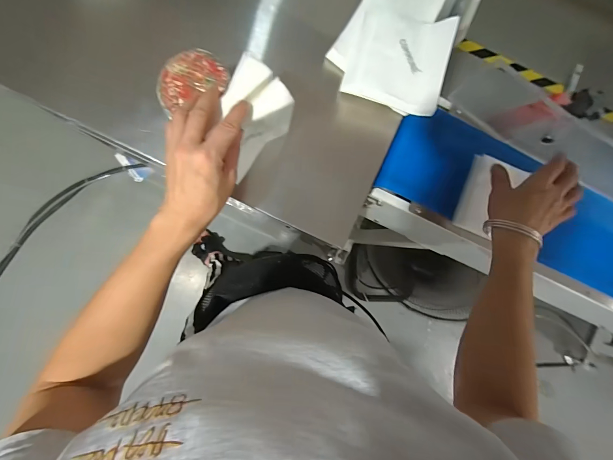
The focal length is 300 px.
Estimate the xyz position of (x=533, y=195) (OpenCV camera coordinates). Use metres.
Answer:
(0.273, -0.042, 0.377)

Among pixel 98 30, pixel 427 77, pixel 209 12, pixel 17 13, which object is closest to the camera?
pixel 427 77

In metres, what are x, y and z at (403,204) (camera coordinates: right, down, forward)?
(0.153, -0.040, 0.486)

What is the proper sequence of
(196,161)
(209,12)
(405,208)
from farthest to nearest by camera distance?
(209,12) → (405,208) → (196,161)

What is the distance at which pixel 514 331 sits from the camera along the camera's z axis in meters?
0.354

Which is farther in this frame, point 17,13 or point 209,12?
point 209,12

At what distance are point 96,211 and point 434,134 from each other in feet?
4.781

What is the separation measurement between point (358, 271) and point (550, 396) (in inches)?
50.46

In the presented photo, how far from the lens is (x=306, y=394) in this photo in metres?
0.190

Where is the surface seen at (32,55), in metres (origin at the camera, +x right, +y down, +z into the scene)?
(-0.589, -0.374, 0.612)

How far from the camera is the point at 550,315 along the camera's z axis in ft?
4.982

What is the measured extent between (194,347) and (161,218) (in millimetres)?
146

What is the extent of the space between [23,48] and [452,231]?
0.917 metres

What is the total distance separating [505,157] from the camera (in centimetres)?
51.5

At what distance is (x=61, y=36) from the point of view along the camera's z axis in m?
0.647

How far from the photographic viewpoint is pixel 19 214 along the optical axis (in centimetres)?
142.8

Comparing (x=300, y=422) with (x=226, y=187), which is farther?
(x=226, y=187)

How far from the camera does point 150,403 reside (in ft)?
0.590

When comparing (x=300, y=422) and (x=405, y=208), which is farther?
(x=405, y=208)

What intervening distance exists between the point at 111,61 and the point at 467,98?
33.69 inches

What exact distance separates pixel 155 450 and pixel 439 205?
1.596 feet

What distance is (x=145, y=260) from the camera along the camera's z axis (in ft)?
0.995

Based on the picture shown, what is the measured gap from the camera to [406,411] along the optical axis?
0.187 meters
